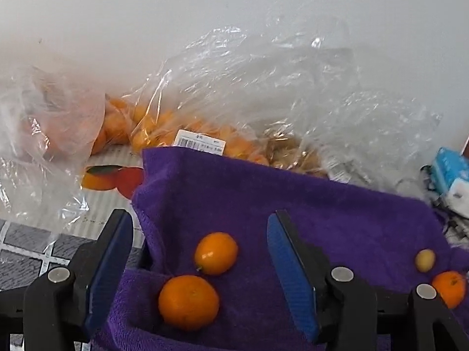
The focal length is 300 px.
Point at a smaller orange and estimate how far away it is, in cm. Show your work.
Pixel: (217, 251)
Edges: (194, 253), (237, 253)
Span in pixels = 237 − 194 = 43 px
Physical span ≈ 3.3 cm
Depth = focal length × physical span ÷ span in pixels = 300 × 3.3 ÷ 43 = 23.0 cm
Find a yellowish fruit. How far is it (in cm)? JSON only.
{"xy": [424, 262], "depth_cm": 24.1}
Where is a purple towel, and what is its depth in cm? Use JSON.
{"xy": [189, 196], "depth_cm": 28.3}
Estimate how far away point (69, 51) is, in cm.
38.6
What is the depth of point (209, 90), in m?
0.368
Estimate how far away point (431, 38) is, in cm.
38.6
